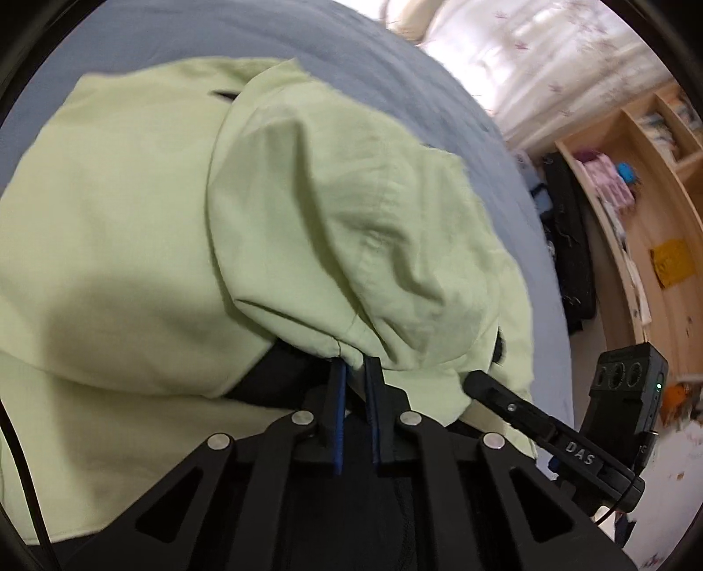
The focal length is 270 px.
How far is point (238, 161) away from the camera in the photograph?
10.9cm

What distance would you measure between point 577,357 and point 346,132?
1402mm

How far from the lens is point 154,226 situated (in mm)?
99

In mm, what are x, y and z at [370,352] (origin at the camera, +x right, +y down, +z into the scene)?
(10, 26, 130)

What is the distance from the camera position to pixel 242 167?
0.109 meters

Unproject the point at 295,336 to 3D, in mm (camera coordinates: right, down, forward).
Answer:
(-25, 17, 118)

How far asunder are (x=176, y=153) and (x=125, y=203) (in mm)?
44

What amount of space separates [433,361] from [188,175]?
17.6 cm

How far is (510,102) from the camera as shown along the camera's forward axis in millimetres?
804

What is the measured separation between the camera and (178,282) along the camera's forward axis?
9.6cm

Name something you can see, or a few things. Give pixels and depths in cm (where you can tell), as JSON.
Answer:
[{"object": "light curtain", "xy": [549, 57]}, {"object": "grey-blue sheet", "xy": [352, 48]}, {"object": "large pale green cotton garment", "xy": [132, 229], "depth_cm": 9.3}]

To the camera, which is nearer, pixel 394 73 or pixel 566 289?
pixel 394 73

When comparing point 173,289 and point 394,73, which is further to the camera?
point 394,73

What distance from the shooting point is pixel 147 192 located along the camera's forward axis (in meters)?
0.102

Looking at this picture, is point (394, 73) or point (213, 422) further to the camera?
point (394, 73)

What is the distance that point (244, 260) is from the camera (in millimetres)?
108

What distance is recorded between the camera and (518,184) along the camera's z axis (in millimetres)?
632

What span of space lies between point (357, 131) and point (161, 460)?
0.580ft
